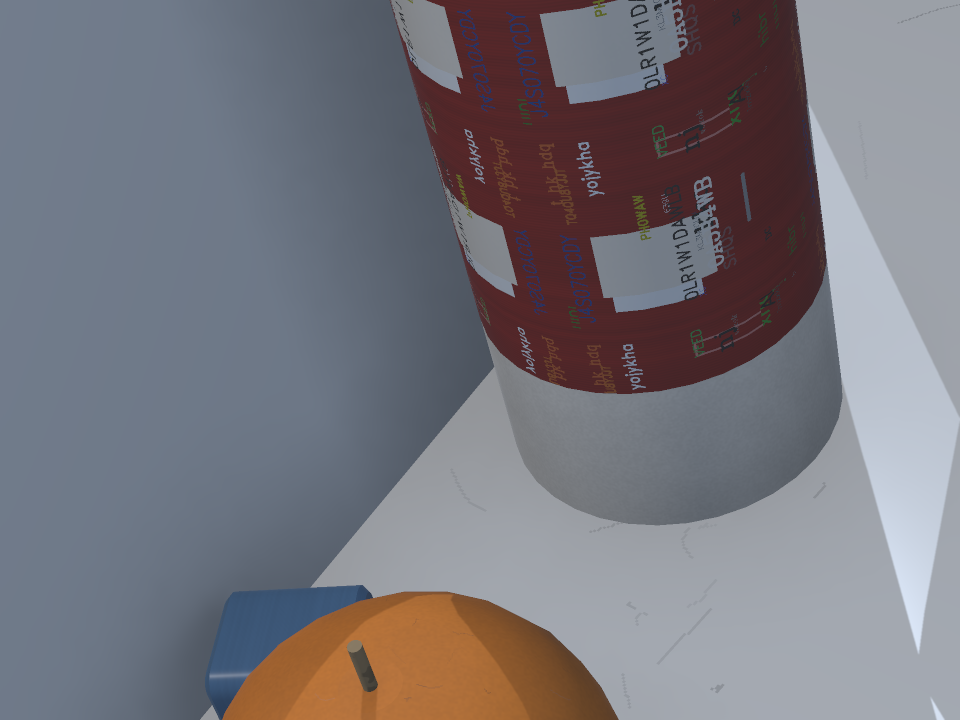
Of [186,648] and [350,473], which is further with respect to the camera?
[350,473]

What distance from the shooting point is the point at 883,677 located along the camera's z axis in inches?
14.86

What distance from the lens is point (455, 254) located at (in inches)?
17.42

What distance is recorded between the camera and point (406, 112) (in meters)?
0.414

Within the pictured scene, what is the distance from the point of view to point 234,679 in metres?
0.379

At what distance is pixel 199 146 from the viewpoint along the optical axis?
363 mm

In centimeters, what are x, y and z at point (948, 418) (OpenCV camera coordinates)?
(10.3, 1.3, 42.4)

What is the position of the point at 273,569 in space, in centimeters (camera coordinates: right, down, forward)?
(-4.4, 4.5, 41.5)

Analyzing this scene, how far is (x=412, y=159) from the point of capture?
1.377 ft

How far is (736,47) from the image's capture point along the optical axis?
34.8cm

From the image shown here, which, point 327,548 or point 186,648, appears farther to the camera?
point 327,548

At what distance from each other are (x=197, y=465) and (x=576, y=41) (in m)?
0.117

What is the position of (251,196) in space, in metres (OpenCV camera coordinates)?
(-0.045, -0.032, 0.379)

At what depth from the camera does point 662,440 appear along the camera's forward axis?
0.401 m

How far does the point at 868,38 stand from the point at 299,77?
0.212 metres

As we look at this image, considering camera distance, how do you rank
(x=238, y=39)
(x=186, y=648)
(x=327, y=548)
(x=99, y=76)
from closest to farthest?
(x=99, y=76) → (x=238, y=39) → (x=186, y=648) → (x=327, y=548)

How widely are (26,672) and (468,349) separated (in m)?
0.141

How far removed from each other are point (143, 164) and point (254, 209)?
0.111ft

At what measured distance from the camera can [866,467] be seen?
41.9cm

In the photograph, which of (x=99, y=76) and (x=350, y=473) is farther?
(x=350, y=473)

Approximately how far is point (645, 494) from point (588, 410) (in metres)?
0.026

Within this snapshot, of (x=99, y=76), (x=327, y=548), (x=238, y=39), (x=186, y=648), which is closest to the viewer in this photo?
(x=99, y=76)

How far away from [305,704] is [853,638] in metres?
0.125
